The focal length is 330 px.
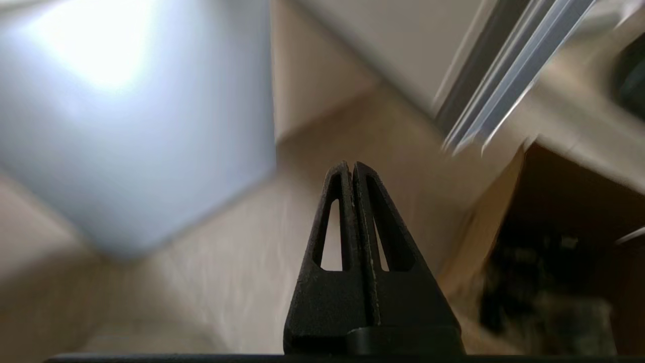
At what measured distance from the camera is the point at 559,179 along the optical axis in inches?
40.54

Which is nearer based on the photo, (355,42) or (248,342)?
(355,42)

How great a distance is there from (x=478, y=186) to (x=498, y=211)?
47.2 cm

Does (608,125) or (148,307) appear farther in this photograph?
(148,307)

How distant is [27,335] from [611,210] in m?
1.794

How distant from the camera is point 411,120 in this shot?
1480 mm

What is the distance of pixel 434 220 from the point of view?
4.043 ft

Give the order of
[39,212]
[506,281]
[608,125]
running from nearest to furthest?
[608,125] → [39,212] → [506,281]

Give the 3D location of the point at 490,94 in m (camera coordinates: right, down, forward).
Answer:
(0.173, -0.087, 0.333)

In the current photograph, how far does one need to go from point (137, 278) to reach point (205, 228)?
25.7 cm

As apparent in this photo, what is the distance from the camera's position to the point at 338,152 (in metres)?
1.362

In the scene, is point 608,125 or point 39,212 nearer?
point 608,125

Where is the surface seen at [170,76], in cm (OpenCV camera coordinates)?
(-32.2, -21.9, 69.5)

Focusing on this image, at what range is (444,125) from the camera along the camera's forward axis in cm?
38.3

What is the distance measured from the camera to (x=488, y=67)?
30.7 cm

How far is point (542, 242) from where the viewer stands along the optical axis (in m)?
1.215

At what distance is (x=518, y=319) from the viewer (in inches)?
41.24

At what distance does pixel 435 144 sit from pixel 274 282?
88.7 centimetres

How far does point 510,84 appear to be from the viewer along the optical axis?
326mm

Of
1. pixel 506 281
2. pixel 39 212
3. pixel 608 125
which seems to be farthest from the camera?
pixel 506 281

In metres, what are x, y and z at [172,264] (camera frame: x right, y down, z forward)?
(-0.491, 0.283, 1.069)

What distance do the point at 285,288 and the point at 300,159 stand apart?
1.679 ft

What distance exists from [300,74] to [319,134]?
352mm
